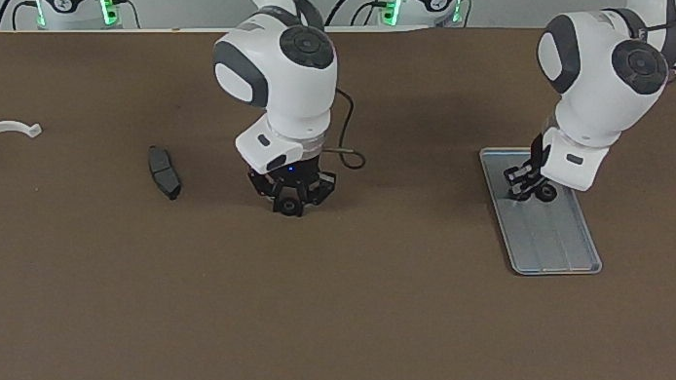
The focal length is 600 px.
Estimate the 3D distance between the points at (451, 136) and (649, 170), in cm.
34.6
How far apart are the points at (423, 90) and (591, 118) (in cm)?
41.4
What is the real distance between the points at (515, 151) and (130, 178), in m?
0.68
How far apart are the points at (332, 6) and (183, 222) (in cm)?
72.6
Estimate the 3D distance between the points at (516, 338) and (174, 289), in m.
0.51
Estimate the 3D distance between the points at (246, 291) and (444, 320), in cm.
29.8
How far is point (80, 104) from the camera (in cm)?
111.9
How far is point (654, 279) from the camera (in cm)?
94.0
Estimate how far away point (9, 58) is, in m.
1.18
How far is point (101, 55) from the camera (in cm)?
120.1
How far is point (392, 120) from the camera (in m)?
1.11
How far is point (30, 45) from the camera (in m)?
1.21
